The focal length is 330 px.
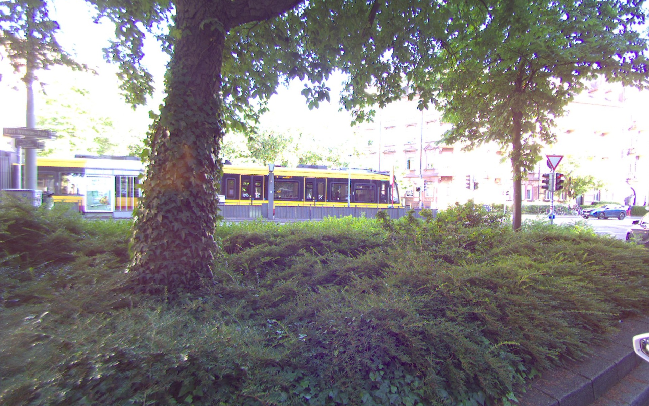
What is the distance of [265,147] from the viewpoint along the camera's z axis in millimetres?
37526

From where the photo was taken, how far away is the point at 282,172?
21.8 meters

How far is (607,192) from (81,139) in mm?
71330

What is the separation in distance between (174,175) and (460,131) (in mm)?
11212

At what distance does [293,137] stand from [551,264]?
102 feet

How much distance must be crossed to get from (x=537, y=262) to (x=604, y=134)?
61440mm

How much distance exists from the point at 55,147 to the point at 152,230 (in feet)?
128

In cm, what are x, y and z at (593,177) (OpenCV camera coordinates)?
(3303, -339, 4125)

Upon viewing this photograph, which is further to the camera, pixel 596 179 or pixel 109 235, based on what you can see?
pixel 596 179

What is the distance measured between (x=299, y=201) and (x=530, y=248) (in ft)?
57.0

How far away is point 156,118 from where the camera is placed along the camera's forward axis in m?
3.29

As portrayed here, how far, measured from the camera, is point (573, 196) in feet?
163

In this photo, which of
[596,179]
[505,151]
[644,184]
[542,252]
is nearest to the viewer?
[542,252]

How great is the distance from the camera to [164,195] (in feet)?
10.6

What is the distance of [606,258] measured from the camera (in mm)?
4863

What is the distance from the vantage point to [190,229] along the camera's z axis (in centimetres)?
340

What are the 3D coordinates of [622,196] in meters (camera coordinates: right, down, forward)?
(45.76, -1.41, 51.56)

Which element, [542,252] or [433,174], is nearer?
[542,252]

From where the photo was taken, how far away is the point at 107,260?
14.4 feet

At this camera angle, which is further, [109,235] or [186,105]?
[109,235]

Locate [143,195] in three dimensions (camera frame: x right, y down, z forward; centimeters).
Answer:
(-178, -10, 324)

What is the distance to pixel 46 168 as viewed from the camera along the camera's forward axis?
18.8m

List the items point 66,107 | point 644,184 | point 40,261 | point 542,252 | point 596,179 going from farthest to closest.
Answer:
point 644,184
point 596,179
point 66,107
point 542,252
point 40,261
